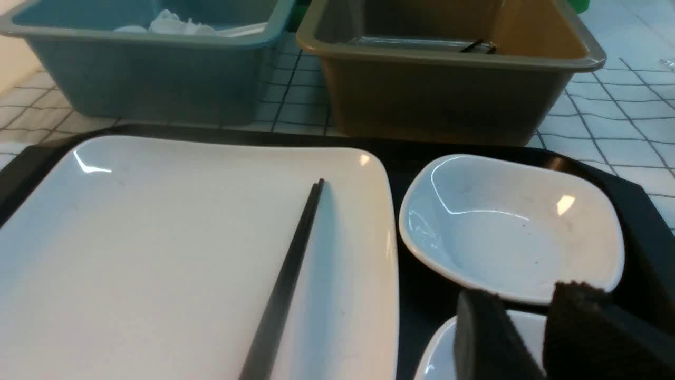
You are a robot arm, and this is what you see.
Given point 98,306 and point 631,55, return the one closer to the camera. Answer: Point 98,306
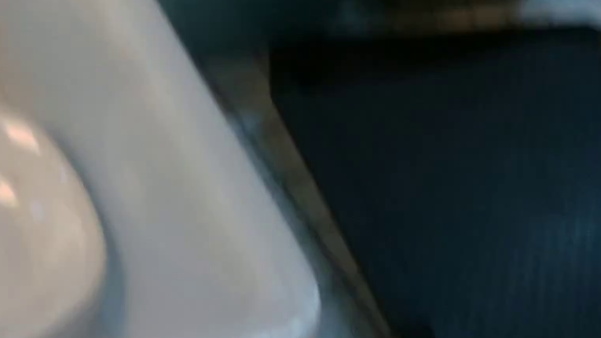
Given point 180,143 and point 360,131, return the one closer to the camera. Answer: Point 180,143
